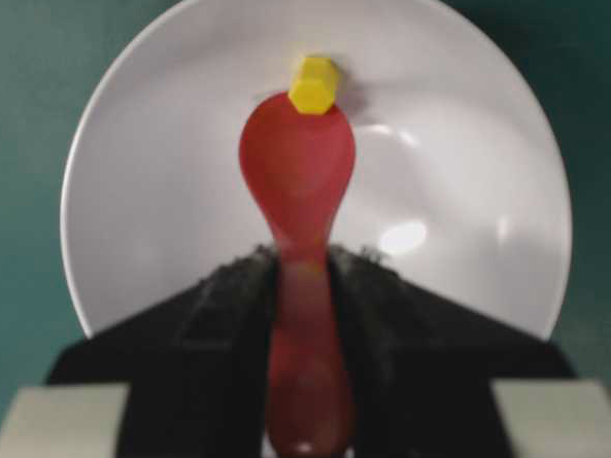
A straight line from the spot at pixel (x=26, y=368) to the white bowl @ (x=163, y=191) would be 12 centimetres long.
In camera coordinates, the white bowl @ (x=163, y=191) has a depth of 24 centimetres.
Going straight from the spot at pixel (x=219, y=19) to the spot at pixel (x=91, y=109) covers 5 centimetres.
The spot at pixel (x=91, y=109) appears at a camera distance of 21 centimetres.
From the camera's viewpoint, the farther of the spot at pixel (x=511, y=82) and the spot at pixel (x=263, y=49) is the spot at pixel (x=263, y=49).
